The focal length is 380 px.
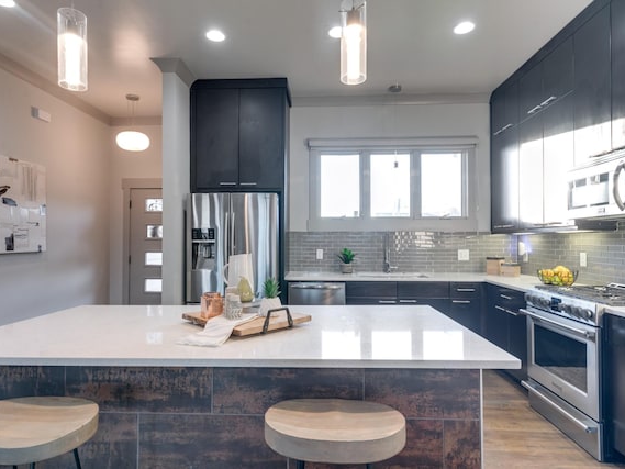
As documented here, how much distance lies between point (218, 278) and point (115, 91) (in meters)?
2.47

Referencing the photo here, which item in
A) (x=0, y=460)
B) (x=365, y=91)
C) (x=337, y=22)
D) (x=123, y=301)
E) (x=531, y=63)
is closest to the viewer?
(x=0, y=460)

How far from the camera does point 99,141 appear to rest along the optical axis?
4.86 metres

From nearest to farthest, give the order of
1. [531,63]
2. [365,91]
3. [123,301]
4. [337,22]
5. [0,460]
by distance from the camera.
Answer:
[0,460], [337,22], [531,63], [365,91], [123,301]

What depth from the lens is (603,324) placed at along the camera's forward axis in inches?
82.9

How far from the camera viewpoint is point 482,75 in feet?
12.1

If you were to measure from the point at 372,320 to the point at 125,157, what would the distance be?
4544mm

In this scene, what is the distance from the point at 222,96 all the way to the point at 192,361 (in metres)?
3.14

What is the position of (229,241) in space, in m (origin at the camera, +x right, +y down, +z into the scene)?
(-0.77, 0.06, 3.51)

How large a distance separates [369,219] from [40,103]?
361 centimetres

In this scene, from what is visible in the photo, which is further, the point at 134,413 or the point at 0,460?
the point at 134,413

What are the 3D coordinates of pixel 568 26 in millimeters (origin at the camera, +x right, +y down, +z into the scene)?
(1901, -1542, 2818)

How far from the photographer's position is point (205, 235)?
3516mm

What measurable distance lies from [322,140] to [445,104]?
1403 mm

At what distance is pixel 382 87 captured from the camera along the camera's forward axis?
3.97 m

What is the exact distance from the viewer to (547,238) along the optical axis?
3615 mm

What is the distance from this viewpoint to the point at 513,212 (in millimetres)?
3669

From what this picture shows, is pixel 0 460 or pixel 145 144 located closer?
pixel 0 460

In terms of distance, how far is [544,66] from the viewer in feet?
10.4

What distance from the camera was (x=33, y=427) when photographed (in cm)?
115

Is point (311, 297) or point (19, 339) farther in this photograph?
point (311, 297)

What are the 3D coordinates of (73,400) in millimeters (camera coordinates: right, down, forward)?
(-832, 576, 1314)

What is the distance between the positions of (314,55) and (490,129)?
215cm
